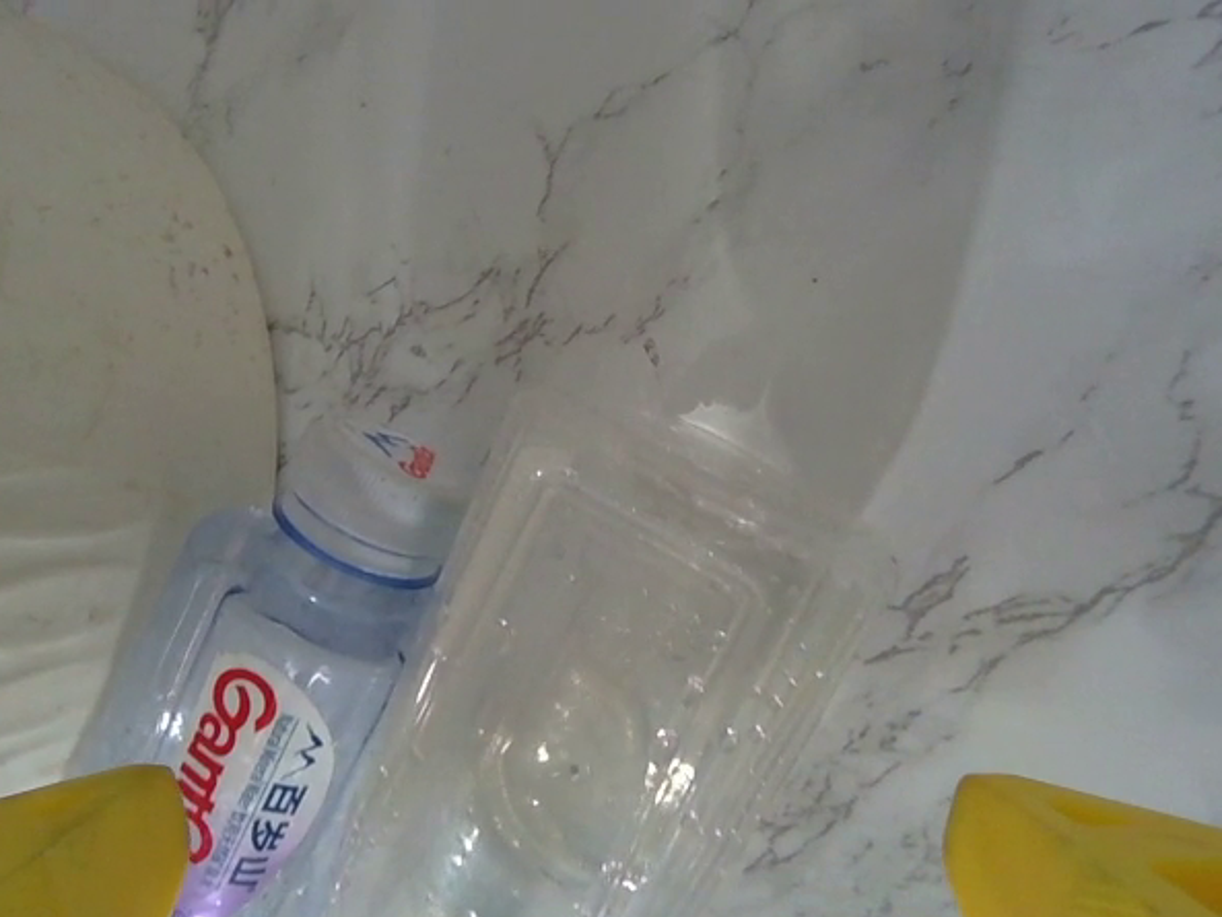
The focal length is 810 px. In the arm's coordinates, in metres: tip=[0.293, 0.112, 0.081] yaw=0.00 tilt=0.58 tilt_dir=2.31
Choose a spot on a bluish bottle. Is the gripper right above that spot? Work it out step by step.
Bluish bottle: pixel (213, 621)
Spot straight below the gripper: (716, 684)
Offset right in the image: about -0.072 m
Offset up in the image: about 0.015 m
Image right, in the arm's axes = (cos(yaw), sin(yaw)) = (cos(0.00), sin(0.00)) = (1.000, 0.000)
Image up, in the arm's axes = (-sin(yaw), cos(yaw)) = (0.000, 1.000)
Move = offset right * image right + offset up * image up = -0.072 * (1.000, 0.000) + 0.015 * (0.000, 1.000) = (-0.072, 0.015) m
New position = tip + move = (0.293, 0.112) + (-0.072, 0.015) = (0.221, 0.127) m
Distance to move = sqrt((-0.072)^2 + 0.015^2) = 0.074 m
Lined up (within 0.02 m)? 0.074 >= 0.02, so no
